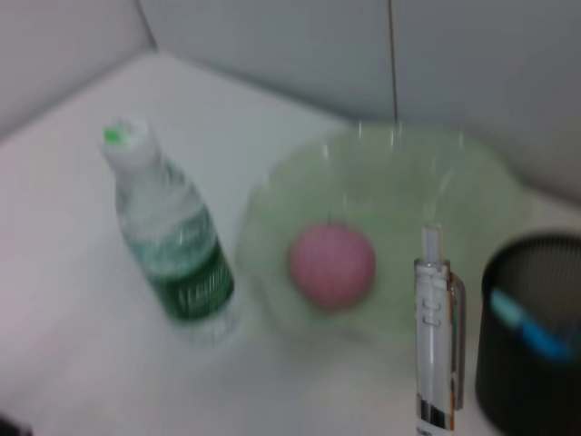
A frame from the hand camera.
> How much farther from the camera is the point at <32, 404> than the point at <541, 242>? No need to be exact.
Approx. 0.11 metres.
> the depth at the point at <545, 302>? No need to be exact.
Approx. 0.33 metres.
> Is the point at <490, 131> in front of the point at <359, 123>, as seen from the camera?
Yes.
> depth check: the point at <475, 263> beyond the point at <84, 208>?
No.
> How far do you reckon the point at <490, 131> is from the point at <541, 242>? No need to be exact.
Approx. 0.20 metres.
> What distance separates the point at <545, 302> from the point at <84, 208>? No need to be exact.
Approx. 0.44 metres.
